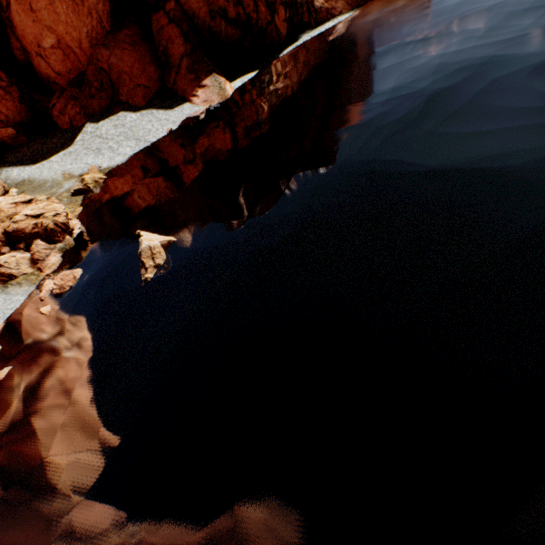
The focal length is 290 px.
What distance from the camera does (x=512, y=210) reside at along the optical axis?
8576 millimetres

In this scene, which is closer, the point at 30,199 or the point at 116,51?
the point at 30,199

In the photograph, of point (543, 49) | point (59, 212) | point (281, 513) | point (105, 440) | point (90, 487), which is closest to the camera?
point (281, 513)

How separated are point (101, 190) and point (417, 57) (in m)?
22.4

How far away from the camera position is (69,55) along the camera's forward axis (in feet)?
93.0

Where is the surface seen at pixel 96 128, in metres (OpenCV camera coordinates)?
(-16.36, -13.38, 26.71)

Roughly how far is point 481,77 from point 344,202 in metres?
9.79

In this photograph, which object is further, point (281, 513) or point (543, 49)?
point (543, 49)

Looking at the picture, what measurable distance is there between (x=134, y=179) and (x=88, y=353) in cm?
1394

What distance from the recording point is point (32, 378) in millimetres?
10546

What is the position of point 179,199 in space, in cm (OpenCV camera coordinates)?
(-520, -407, 1603)

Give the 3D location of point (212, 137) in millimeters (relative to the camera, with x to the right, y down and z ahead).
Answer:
(-4239, -9500, 20443)

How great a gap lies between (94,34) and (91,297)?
29293 mm

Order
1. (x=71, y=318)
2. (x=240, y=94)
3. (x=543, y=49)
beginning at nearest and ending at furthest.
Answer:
(x=71, y=318) → (x=543, y=49) → (x=240, y=94)

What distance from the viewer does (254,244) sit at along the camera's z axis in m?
11.4

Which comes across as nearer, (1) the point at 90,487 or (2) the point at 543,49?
(1) the point at 90,487

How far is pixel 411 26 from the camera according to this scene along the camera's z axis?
21477 millimetres

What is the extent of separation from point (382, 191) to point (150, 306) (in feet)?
31.9

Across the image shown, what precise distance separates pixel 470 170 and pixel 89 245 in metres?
18.0

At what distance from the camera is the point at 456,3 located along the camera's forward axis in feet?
70.3

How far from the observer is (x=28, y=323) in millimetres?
12953

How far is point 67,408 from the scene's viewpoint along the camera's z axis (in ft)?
29.9

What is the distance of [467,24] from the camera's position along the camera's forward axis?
60.3 ft
